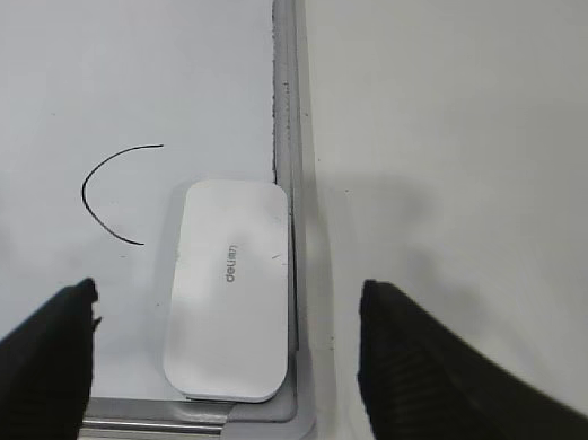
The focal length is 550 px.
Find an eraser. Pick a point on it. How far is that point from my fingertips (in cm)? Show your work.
Where the fingertips would meet: at (224, 320), depth ≈ 12.1 cm
Eraser: at (227, 288), depth ≈ 28.8 cm
Ahead = object depth - fingertip depth = 28.8 - 12.1 = 16.7 cm
Right of the fingertips ≈ 0.0 cm
Down from the fingertips ≈ 1.8 cm
Distance = √(ahead² + right² + down²) = √(16.7² + 0.0² + 1.8²) = 16.8 cm
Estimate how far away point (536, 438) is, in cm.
6.7
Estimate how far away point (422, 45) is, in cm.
46.5
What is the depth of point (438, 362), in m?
0.086
